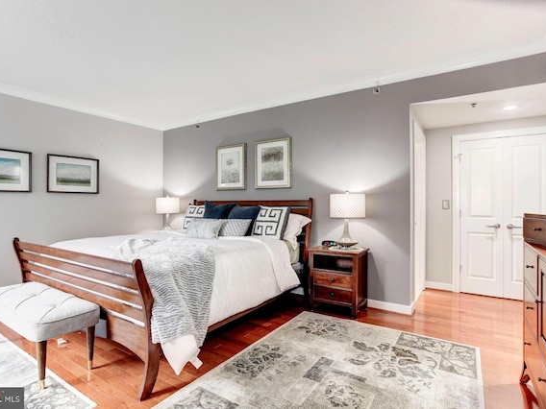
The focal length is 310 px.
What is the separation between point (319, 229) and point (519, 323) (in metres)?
2.17

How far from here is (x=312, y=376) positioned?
209cm

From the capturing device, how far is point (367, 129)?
140 inches

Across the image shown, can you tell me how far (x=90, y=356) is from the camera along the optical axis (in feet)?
6.89

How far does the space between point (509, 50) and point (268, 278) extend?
2975 mm

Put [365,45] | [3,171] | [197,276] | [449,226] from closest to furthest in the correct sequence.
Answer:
[197,276] < [365,45] < [3,171] < [449,226]

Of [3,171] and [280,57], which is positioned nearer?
[280,57]

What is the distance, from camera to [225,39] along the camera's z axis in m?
2.62

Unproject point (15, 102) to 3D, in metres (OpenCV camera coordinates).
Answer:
(-3.11, -1.24, 3.69)

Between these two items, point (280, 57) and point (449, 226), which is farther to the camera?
point (449, 226)

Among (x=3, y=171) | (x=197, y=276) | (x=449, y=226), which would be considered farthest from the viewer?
(x=449, y=226)

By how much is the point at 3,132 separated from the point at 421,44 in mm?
4583

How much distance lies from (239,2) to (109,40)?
1244 mm

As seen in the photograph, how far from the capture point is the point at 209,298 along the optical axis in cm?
225

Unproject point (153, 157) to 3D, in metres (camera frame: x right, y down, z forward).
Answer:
(-2.08, -0.81, 5.36)

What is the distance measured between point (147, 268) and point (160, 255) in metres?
0.32

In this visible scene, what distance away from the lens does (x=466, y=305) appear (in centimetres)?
366

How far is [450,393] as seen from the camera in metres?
1.94

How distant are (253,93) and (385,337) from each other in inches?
122

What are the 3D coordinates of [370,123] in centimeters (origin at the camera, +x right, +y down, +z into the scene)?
(109, -91, 353)

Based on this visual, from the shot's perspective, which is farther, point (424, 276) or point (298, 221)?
point (424, 276)

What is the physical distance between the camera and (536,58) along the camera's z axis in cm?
273

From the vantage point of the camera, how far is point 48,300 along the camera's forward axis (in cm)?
214
